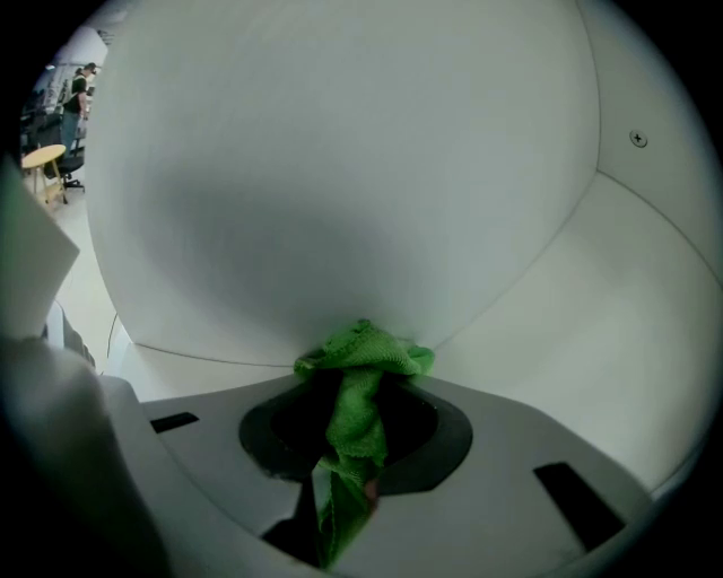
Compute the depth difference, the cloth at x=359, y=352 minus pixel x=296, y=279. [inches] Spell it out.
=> one inch
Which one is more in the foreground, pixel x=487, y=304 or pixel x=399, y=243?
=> pixel x=399, y=243
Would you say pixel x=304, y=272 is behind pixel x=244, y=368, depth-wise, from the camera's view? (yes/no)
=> no
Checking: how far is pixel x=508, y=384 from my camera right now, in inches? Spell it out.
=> four inches
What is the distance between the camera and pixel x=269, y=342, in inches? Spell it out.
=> three inches
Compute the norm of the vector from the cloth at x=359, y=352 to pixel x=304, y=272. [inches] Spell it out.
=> two inches
